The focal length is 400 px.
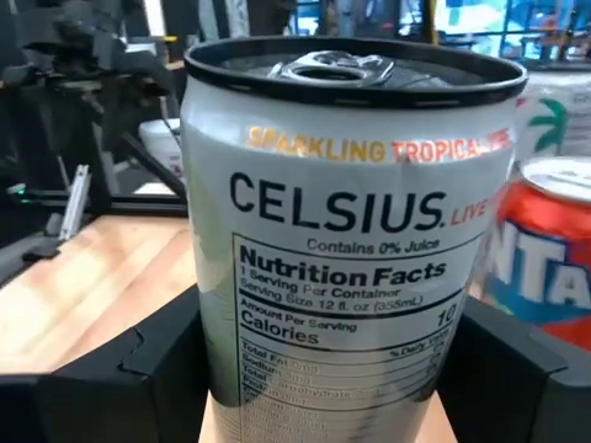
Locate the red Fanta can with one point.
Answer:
[578, 260]

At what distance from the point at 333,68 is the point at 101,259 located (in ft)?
2.30

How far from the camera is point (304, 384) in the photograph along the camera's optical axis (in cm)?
7.2

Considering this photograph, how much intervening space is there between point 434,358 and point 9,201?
1.03 metres

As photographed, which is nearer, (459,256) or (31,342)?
(459,256)

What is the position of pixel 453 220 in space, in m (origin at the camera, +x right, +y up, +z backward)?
(0.024, 0.000, -0.061)

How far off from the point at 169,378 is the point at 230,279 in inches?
0.74

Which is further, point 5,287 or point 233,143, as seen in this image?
point 5,287

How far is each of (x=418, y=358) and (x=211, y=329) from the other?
4.0 centimetres

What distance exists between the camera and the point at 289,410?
2.98 inches

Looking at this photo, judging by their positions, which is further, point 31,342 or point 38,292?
point 38,292

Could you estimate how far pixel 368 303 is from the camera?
64mm

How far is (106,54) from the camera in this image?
0.43 metres

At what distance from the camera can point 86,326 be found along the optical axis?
0.51 metres

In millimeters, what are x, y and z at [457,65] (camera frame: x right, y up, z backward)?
(32, 31, -80)

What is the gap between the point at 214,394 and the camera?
0.09 metres

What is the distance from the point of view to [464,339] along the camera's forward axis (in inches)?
3.16

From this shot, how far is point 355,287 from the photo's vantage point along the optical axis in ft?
0.20
